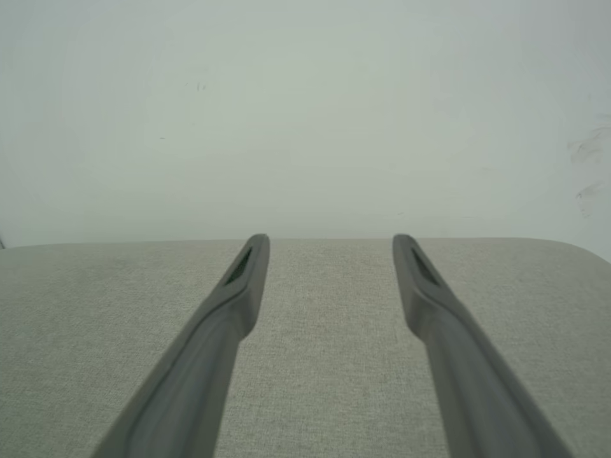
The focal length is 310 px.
Tell me the distance from the viewpoint to the point at (196, 62).
Options: 35.5 cm | 58.5 cm
Answer:
58.5 cm
Tell me the distance from the viewpoint to the point at (310, 200).
Options: 36.4 cm | 65.2 cm
Answer:
65.2 cm
Tell me the distance from the viewpoint to the point at (538, 153).
Options: 54.9 cm | 33.0 cm
Answer:
54.9 cm
Tell me the distance from the viewpoint to the point at (18, 422).
Options: 24.4 cm | 36.5 cm
Answer:
24.4 cm
Tell me the distance from the viewpoint to the point at (31, 388).
Options: 14.5 cm | 27.2 cm
Answer:
27.2 cm
